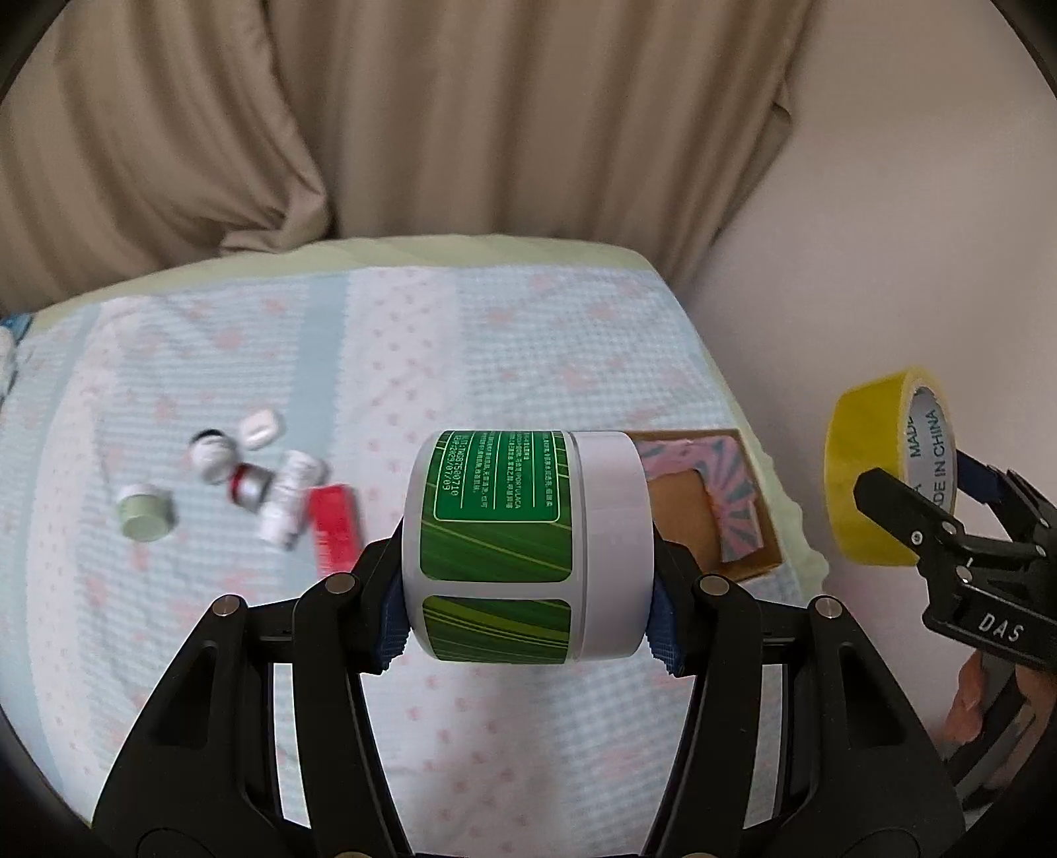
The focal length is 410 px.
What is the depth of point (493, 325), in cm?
58.4
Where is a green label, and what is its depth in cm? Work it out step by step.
Position in the image: (497, 519)
Edge pixels: (423, 507), (569, 507)
Size in pixels = 569 - 423 = 146 px
Actual size ≈ 3.4 cm
Distance = focal length * actual size / size in pixels = 410 * 3.4 / 146 = 9.5 cm
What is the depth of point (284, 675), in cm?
28.7
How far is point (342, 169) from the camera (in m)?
0.572
